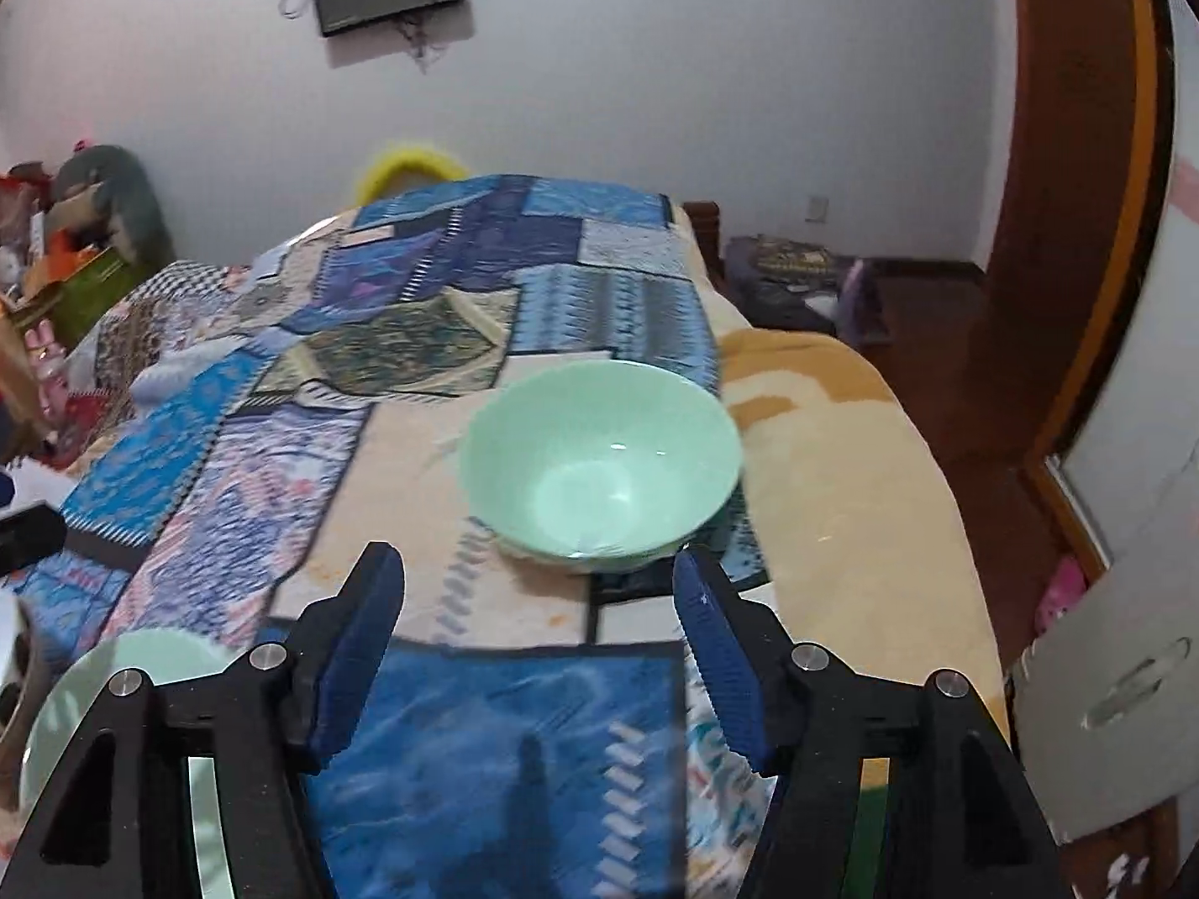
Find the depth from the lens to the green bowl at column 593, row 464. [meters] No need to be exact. ~0.31 m
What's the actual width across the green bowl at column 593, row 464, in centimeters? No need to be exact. ~14 cm
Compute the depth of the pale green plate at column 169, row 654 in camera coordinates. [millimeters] ~203 mm
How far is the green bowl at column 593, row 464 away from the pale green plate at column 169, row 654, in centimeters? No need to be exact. ~27 cm
